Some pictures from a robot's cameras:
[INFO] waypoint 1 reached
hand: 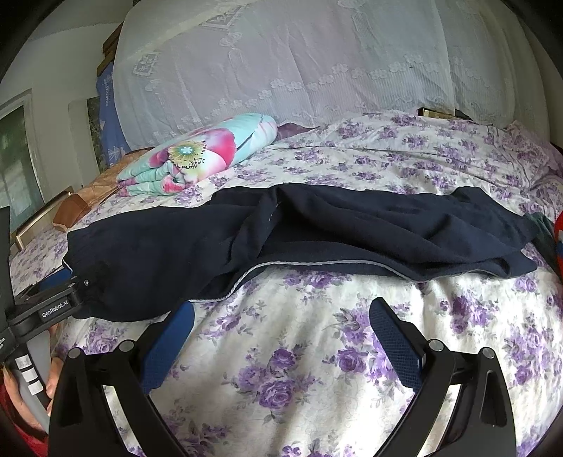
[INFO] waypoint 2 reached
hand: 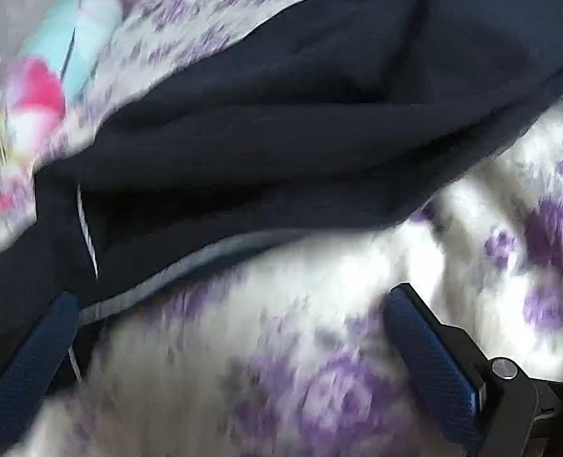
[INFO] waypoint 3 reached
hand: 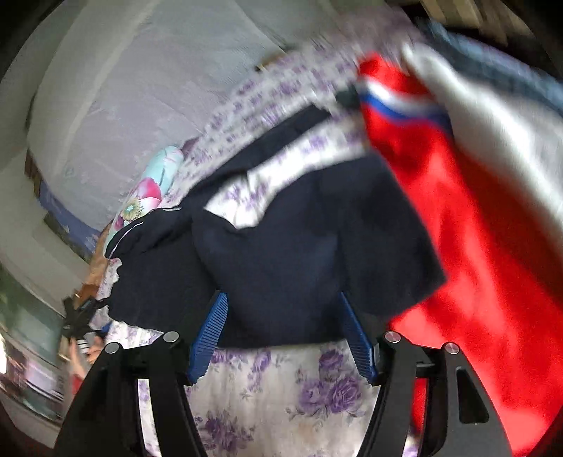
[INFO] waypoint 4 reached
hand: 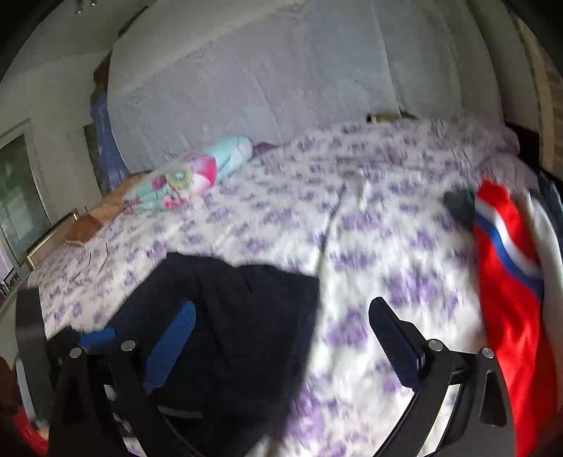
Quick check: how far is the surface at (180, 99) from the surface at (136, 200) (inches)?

20

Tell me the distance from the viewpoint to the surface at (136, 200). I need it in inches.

26

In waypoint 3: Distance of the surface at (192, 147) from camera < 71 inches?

yes

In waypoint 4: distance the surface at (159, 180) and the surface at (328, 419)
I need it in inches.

27

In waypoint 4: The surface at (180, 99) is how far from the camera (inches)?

30

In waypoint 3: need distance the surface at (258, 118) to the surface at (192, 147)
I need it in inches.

18

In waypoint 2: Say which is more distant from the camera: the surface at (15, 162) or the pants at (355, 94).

surface at (15, 162)

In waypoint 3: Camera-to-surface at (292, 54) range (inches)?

19

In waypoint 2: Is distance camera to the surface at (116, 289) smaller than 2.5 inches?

no

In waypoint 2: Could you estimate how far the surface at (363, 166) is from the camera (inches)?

4

